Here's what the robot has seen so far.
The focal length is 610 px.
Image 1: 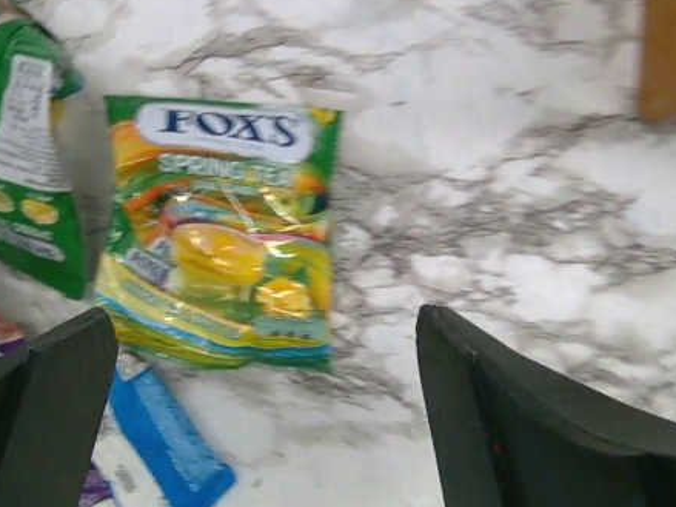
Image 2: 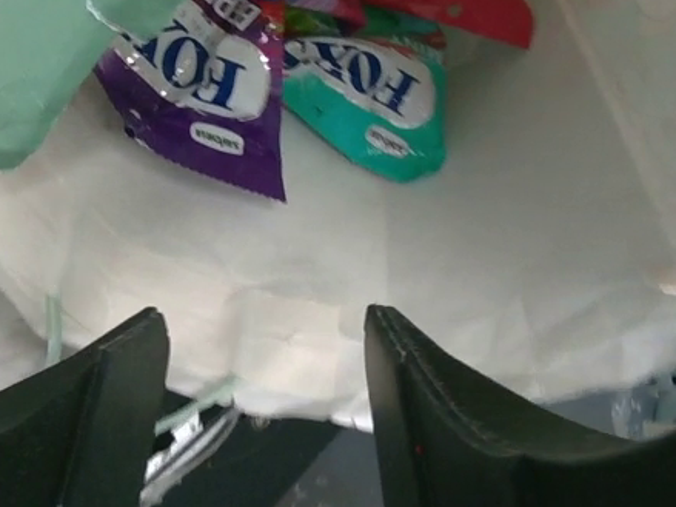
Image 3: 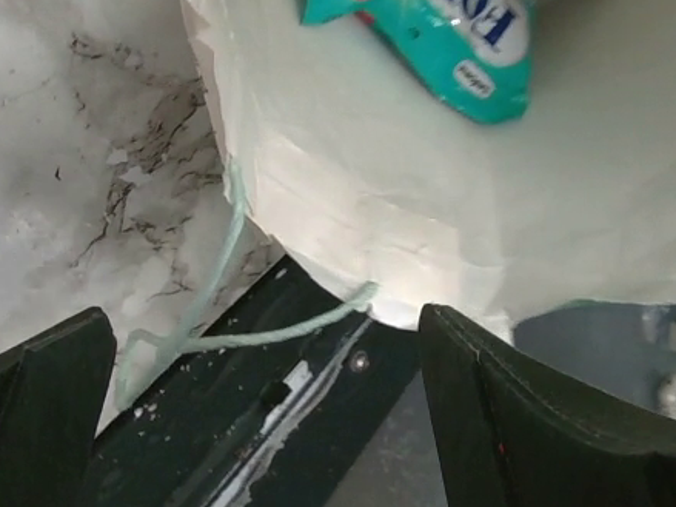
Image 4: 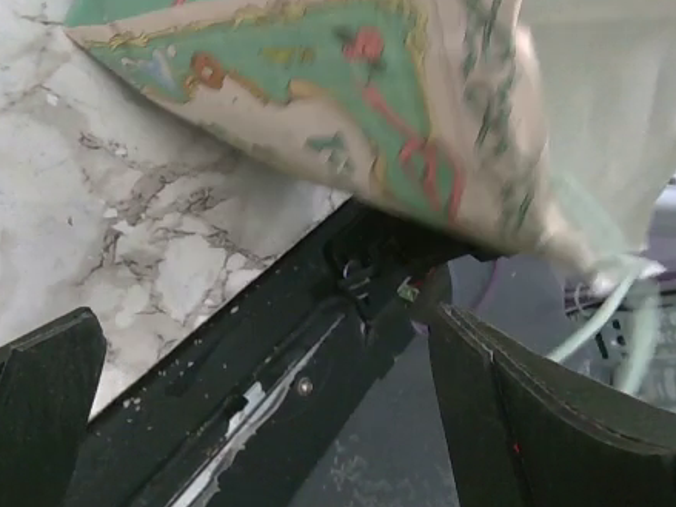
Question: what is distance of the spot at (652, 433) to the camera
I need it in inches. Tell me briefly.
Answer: 3 inches from the camera.

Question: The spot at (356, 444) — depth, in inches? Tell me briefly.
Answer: Depth: 17 inches.

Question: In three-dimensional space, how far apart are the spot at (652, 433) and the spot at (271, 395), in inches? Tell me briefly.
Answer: 13 inches

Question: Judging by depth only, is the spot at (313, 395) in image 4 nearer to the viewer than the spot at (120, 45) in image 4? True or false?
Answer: false

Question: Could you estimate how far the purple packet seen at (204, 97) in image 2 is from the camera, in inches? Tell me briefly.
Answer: Depth: 9 inches.

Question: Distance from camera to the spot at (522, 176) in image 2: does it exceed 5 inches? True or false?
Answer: true

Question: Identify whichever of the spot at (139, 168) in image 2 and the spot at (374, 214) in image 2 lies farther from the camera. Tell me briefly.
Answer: The farther one is the spot at (374, 214) in image 2.

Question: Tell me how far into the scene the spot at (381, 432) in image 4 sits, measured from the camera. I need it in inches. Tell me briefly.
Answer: It's about 18 inches away.

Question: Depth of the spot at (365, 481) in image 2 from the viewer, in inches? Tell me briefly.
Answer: 15 inches, roughly.

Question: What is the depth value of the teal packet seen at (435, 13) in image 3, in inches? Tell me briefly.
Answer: It's roughly 11 inches from the lens.

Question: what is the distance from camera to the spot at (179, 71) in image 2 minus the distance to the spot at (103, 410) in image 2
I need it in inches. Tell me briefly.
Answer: By about 5 inches.

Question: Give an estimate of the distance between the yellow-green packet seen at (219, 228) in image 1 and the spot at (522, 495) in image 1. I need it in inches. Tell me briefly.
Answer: About 10 inches, straight-line.

